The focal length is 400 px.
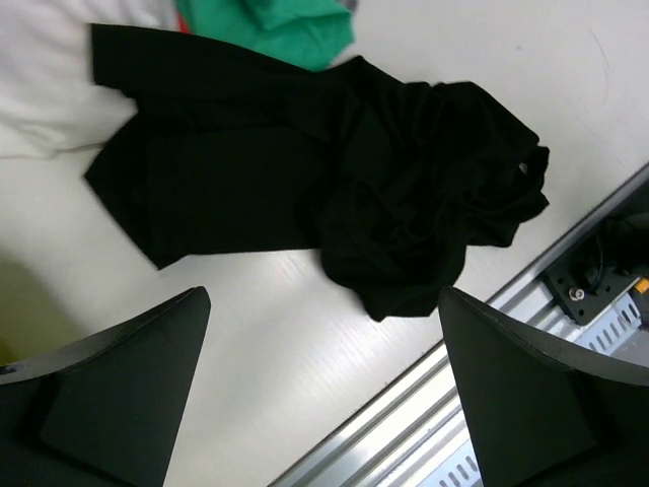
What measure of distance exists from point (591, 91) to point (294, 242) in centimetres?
35.9

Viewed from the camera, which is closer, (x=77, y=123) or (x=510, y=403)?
(x=510, y=403)

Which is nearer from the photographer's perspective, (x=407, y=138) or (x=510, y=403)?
(x=510, y=403)

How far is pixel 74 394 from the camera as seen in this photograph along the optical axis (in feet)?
0.237

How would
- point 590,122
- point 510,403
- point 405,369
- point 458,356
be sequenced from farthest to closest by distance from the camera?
point 590,122 > point 405,369 > point 458,356 > point 510,403

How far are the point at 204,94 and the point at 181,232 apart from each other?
0.348 feet

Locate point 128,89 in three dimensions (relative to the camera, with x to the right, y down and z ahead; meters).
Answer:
(-0.134, -0.108, 0.265)

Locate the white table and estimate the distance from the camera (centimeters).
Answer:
(255, 346), 34.8 centimeters

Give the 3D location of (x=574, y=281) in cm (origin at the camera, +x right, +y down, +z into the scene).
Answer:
(25.0, 3.2, 39.9)

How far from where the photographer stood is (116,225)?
32.9 cm

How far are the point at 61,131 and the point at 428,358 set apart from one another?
0.364m

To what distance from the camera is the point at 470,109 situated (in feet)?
1.090

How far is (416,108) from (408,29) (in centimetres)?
10.3

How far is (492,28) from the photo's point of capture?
1.313 ft

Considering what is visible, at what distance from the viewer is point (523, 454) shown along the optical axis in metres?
0.087

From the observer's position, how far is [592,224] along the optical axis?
416 millimetres

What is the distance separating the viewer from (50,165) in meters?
0.320

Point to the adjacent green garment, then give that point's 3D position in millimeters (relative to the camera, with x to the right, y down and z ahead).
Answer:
(285, 24), at (-32, -173, 304)

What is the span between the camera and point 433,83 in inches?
15.19
